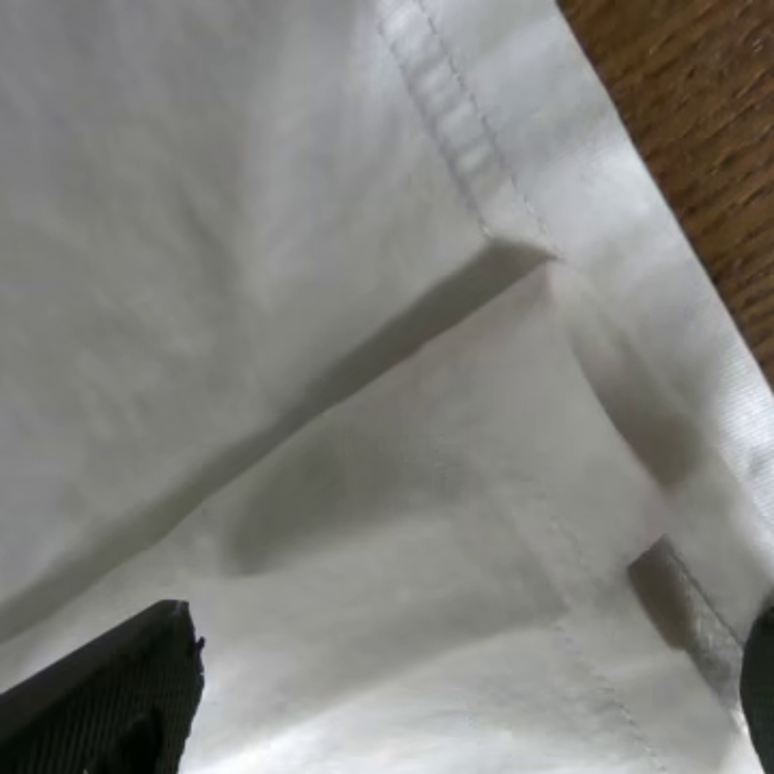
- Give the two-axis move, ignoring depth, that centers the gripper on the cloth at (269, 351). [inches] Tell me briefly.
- Just 1.2 inches left and 1.2 inches up.
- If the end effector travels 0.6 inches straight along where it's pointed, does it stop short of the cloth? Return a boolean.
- true
